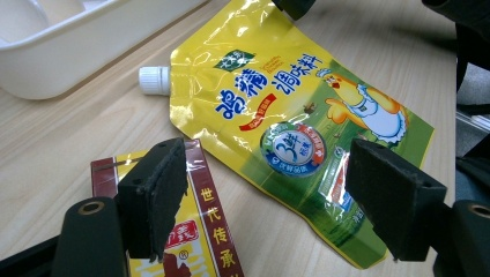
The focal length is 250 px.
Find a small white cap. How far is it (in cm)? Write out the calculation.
Position in the image: (154, 74)
Endpoints: (139, 81), (168, 81)
Span in the image = 168 − 139 = 29 px
Actual span ≈ 2.0 cm
Depth = focal length × actual span / span in the image = 250 × 2.0 / 29 = 17.2 cm
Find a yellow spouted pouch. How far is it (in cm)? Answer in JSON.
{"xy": [274, 106], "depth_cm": 17.9}
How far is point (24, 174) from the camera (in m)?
0.145
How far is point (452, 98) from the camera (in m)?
0.251
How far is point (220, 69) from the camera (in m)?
0.193
